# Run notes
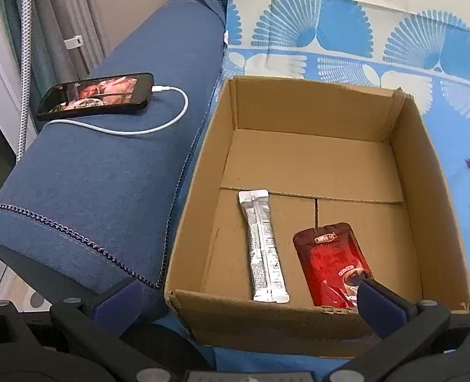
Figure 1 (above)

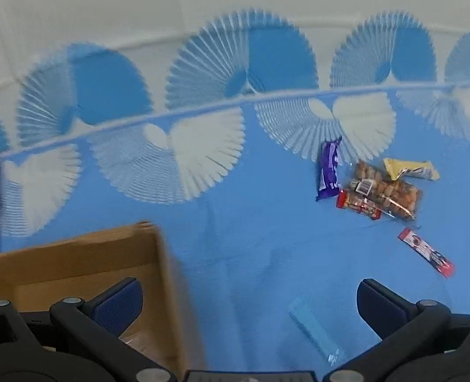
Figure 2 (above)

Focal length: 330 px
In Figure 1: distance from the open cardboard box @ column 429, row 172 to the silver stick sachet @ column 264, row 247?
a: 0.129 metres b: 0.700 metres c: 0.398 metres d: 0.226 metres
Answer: d
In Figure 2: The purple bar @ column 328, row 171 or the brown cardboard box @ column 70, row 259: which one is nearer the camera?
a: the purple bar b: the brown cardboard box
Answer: b
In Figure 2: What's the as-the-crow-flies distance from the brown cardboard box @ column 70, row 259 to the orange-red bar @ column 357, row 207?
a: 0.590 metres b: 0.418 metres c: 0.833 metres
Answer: b
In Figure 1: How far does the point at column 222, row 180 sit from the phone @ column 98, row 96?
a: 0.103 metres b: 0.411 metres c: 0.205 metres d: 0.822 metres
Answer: c
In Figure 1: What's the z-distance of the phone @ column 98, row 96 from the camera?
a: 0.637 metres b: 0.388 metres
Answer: b
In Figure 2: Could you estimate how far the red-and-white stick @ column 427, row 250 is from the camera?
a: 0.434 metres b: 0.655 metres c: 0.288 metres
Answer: a
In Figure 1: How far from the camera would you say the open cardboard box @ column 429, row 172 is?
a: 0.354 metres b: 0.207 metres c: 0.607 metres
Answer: a
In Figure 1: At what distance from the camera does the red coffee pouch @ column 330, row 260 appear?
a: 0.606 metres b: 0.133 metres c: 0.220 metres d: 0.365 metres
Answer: d
